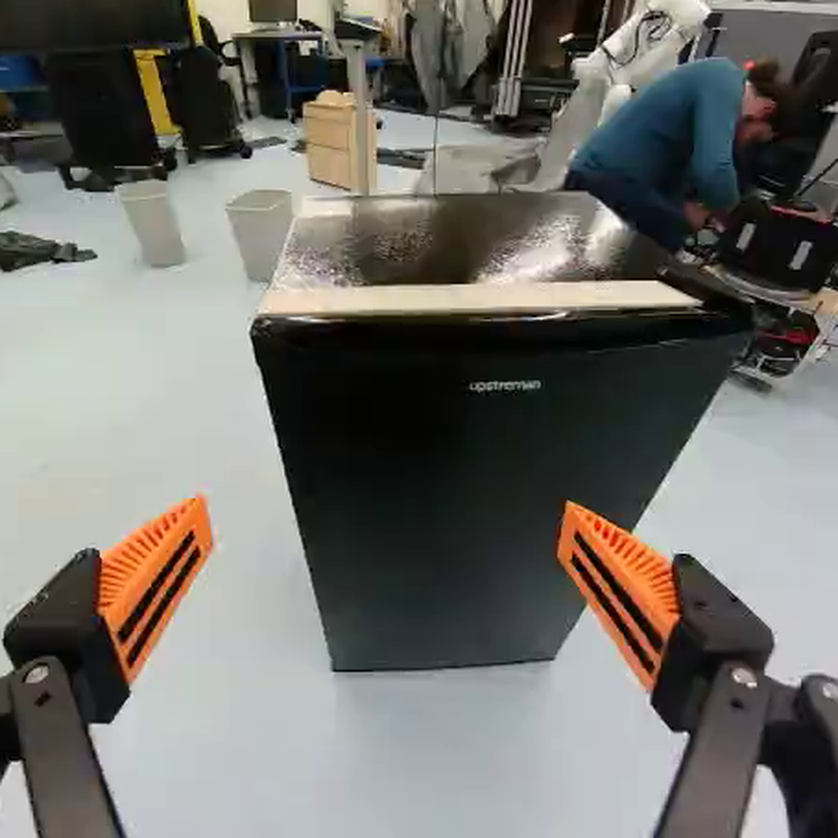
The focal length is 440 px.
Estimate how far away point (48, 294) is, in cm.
218.7
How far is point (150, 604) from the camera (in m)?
0.135
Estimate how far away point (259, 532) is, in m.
1.128
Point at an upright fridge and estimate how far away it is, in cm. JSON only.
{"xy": [493, 488], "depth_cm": 52.5}
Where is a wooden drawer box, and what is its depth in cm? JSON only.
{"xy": [338, 146], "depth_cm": 326.0}
